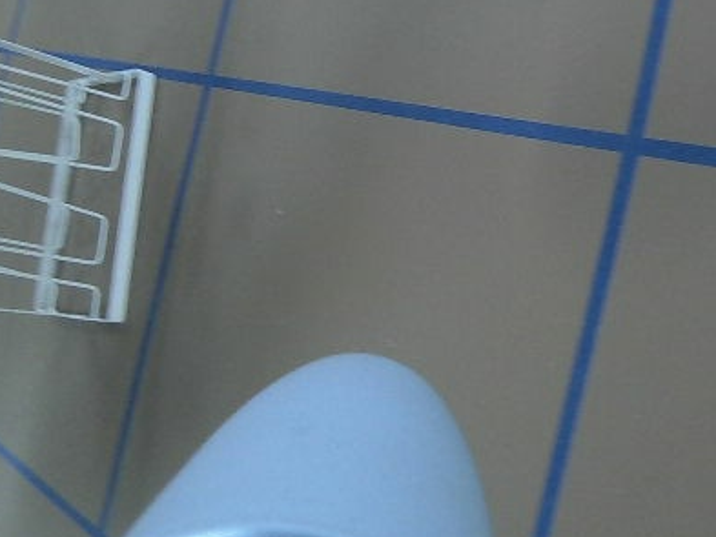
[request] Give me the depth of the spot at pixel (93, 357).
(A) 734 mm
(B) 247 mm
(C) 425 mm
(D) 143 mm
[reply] (A) 734 mm
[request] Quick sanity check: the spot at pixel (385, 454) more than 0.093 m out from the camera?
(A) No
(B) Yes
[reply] (B) Yes
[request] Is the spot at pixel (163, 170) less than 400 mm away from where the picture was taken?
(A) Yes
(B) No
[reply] (B) No
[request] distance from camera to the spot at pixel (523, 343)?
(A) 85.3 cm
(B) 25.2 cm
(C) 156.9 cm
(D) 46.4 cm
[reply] (D) 46.4 cm
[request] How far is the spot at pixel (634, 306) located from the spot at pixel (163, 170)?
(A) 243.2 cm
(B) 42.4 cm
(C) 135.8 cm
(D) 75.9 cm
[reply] (B) 42.4 cm
